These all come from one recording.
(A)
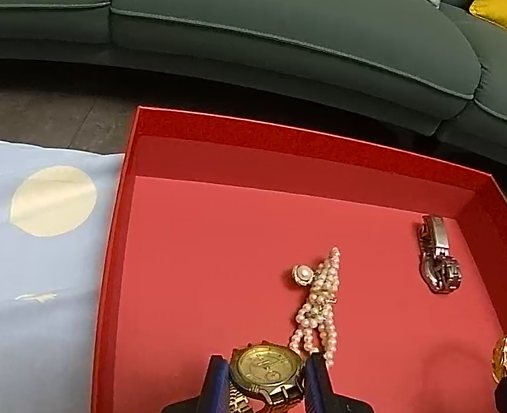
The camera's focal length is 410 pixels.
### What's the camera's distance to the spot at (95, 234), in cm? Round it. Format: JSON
{"answer_cm": 21}

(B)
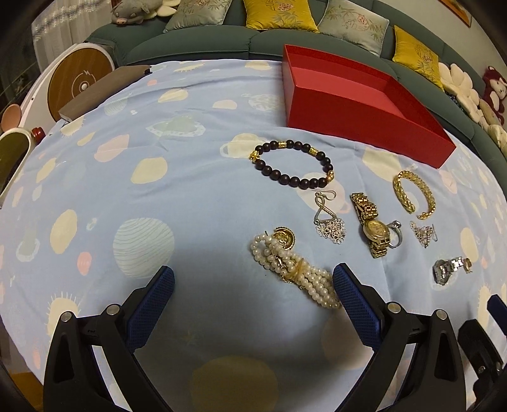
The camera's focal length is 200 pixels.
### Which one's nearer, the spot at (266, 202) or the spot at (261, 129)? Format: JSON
{"answer": "spot at (266, 202)"}

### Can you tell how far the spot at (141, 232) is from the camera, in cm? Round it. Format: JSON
{"answer_cm": 12}

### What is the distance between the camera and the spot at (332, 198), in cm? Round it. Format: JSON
{"answer_cm": 15}

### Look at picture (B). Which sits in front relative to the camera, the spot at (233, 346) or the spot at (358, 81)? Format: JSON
{"answer": "spot at (233, 346)"}

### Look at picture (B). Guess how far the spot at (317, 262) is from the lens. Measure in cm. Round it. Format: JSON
{"answer_cm": 12}

